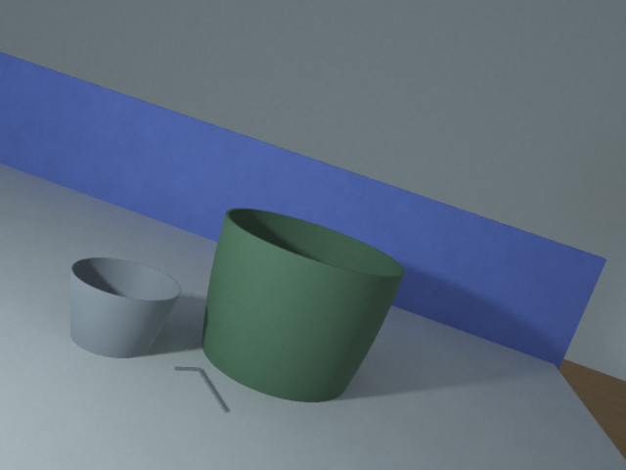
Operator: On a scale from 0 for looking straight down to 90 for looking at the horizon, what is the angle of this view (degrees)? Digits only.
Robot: 80
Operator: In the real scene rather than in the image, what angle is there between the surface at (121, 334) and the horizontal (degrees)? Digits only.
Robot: 77
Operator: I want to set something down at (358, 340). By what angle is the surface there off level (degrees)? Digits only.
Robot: 83
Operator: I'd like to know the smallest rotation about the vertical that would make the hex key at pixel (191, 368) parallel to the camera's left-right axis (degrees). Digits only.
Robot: 59
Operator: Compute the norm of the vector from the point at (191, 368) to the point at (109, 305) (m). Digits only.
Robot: 0.111
